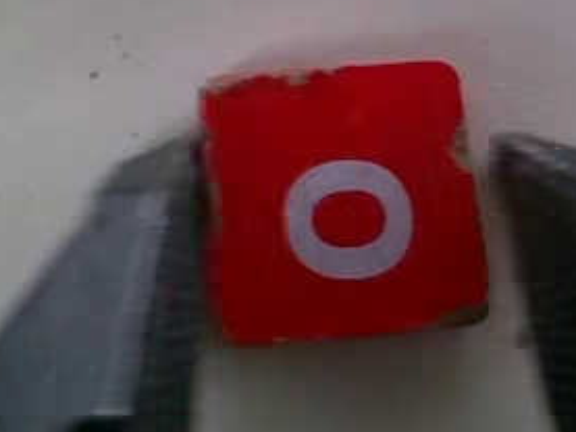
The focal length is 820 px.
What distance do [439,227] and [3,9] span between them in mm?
62

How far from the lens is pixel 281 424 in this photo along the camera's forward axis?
98mm

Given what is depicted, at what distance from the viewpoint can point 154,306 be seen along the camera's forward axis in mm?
68

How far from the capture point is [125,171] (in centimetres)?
9.0

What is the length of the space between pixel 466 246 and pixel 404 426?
22 millimetres

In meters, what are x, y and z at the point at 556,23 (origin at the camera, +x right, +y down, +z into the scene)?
(0.035, -0.025, 0.106)

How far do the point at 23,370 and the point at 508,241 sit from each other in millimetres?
62

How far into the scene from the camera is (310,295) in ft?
0.296

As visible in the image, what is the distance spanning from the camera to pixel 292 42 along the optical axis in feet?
0.346

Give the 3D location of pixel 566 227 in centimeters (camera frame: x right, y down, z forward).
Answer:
(2.7, 0.1, 7.9)

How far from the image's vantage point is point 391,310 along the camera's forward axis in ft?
0.295

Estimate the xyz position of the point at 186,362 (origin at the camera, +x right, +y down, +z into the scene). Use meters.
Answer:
(-0.010, 0.014, 0.081)

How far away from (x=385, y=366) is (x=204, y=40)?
4.7 cm

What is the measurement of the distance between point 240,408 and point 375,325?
0.021 metres

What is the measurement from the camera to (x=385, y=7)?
0.106 m

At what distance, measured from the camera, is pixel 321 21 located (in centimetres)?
10.6

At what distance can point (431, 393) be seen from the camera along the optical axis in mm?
99

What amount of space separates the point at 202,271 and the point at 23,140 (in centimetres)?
3.0
